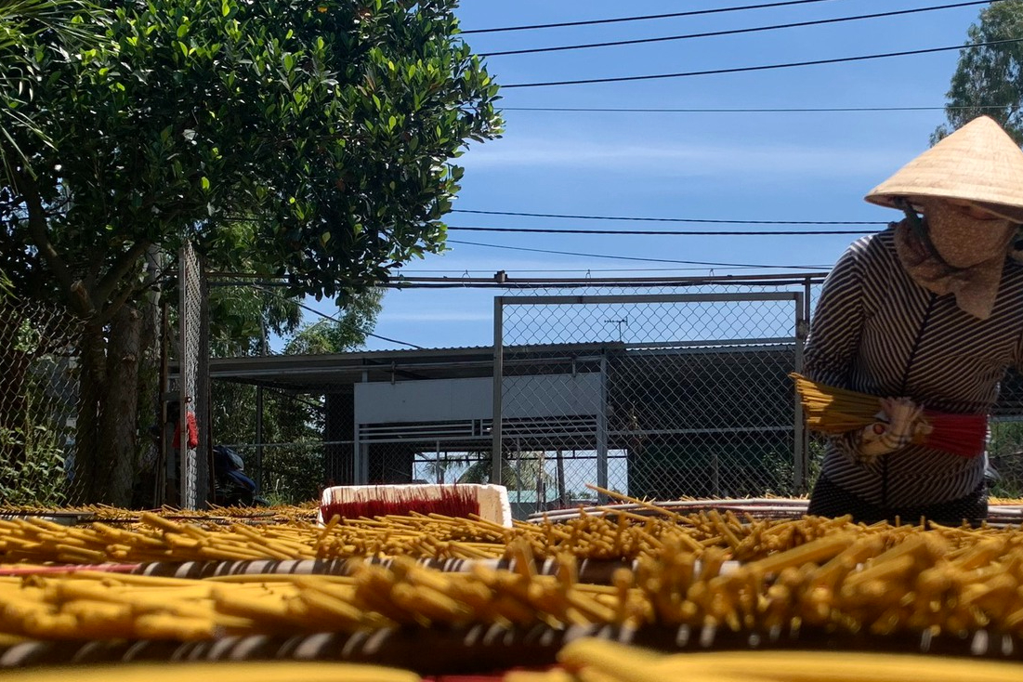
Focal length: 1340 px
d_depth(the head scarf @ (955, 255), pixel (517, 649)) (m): 1.9
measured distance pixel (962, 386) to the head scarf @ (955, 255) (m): 0.3
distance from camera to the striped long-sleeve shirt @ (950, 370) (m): 2.9
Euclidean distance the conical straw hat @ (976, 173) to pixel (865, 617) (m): 1.9
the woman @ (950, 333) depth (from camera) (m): 2.9
